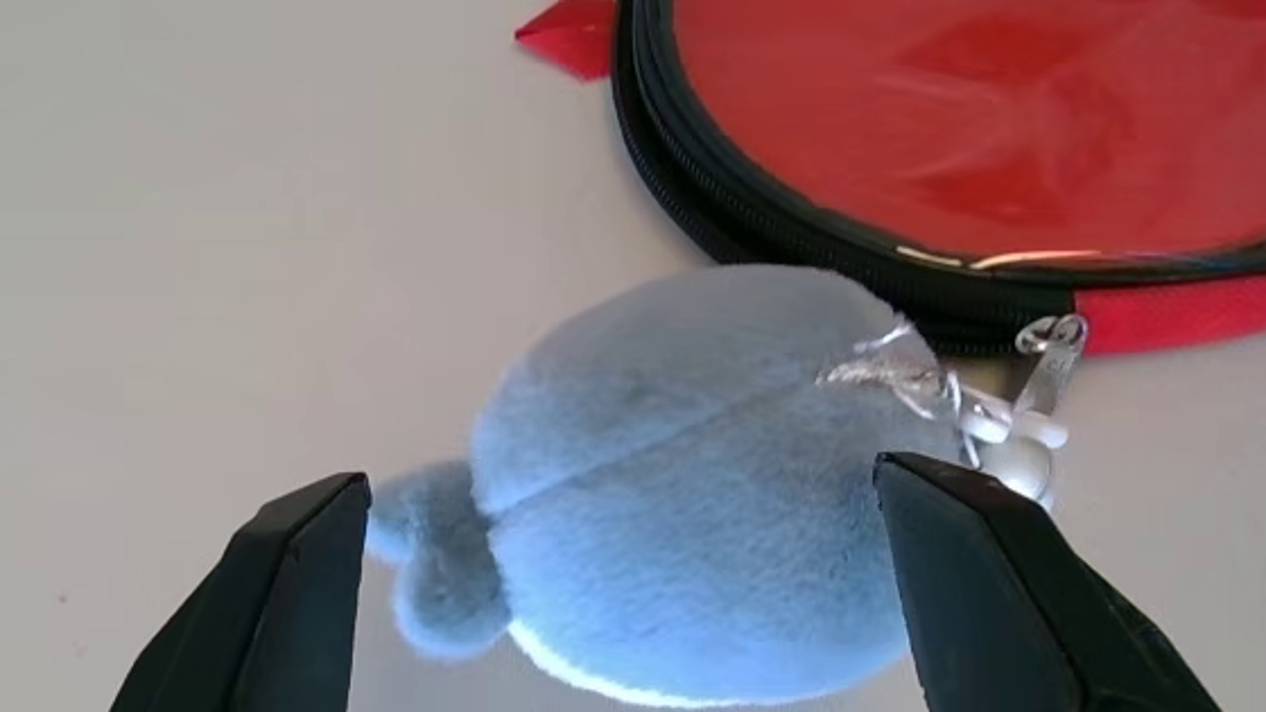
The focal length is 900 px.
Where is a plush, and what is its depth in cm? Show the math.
Position in the image: (656, 511)
Edge pixels: (663, 281), (663, 704)
Span in the image = 704 - 281 = 423 px
Actual span ≈ 6.9 cm
Distance = focal length * actual span / span in the image = 900 * 6.9 / 423 = 14.7 cm
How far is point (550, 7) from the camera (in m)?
0.247
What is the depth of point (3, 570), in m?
0.208
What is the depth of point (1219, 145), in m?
0.196
